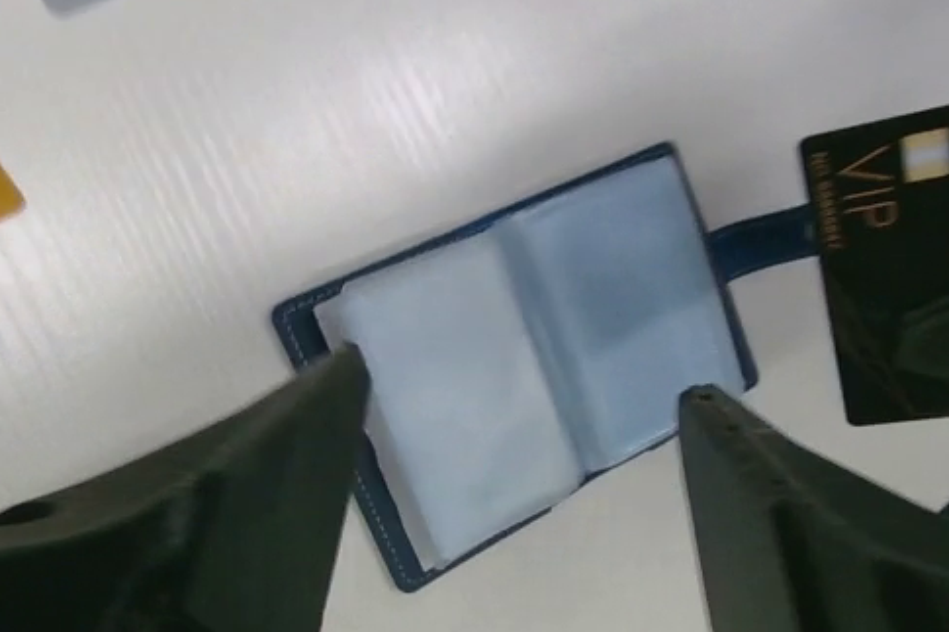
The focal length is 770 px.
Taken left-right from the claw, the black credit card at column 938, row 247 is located 9 centimetres to the right.
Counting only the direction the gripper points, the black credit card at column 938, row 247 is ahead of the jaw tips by 4 centimetres.
